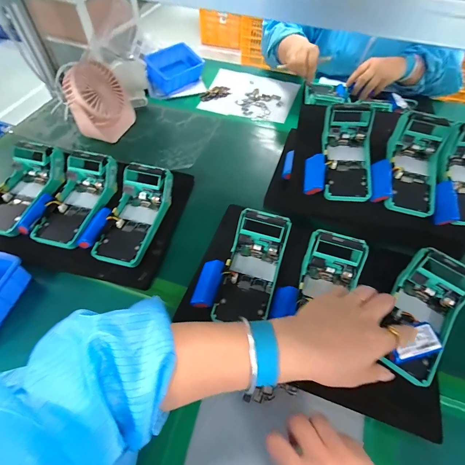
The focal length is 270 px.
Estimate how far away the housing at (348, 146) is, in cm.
47.7
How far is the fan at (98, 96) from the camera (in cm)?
57.3
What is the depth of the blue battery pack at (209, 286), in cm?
38.5
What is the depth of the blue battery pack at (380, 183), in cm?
45.8
